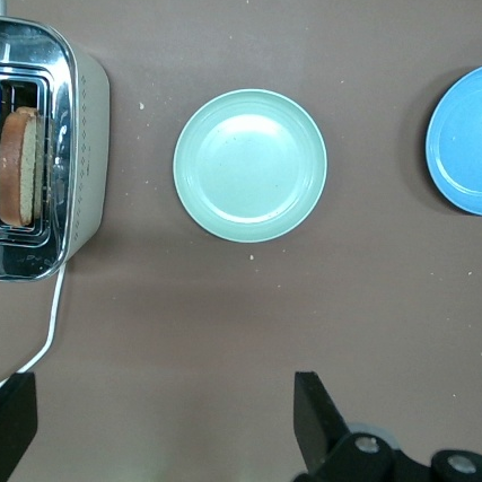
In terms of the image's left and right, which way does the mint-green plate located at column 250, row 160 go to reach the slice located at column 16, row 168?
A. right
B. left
B
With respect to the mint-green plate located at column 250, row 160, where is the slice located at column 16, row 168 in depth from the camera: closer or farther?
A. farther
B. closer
B
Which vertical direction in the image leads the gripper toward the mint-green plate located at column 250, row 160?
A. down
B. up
B
